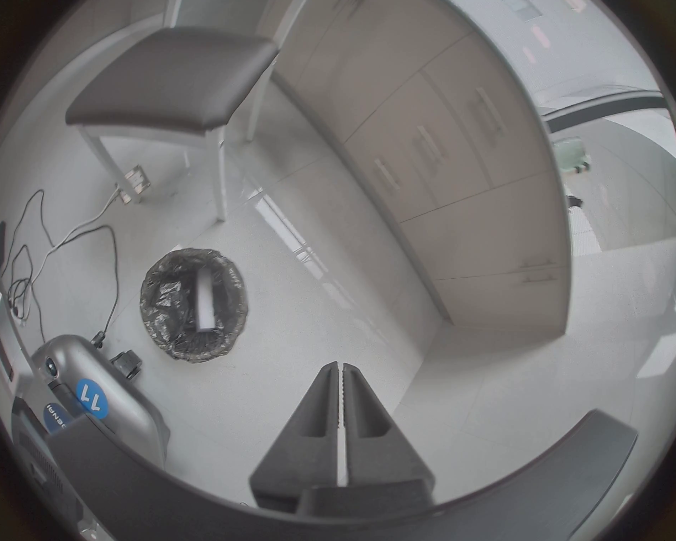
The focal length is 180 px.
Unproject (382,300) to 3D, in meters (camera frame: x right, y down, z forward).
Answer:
(0.222, 0.151, 0.905)

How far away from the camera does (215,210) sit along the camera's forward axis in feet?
1.832

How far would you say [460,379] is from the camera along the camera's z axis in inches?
30.05

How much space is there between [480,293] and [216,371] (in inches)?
45.28

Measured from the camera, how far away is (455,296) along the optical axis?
879 mm

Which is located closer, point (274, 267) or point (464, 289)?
point (274, 267)

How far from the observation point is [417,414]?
0.774 m

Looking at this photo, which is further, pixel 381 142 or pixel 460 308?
pixel 460 308

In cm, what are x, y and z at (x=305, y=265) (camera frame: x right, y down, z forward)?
(-12.8, -2.0, 71.7)

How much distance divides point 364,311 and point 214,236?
68.8 cm

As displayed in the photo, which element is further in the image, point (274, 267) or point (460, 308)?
point (460, 308)

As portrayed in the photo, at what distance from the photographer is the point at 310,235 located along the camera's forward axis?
741 mm

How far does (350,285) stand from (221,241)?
1.784 feet

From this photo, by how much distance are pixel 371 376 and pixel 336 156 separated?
1108 mm

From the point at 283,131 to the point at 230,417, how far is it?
1.206m

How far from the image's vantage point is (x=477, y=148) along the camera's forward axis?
0.413m

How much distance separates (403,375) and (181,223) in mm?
1263

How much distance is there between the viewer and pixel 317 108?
635mm

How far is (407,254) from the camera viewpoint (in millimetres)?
1011

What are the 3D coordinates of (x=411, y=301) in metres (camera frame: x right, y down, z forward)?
(0.425, 0.179, 1.022)

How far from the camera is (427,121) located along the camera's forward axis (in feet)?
1.486
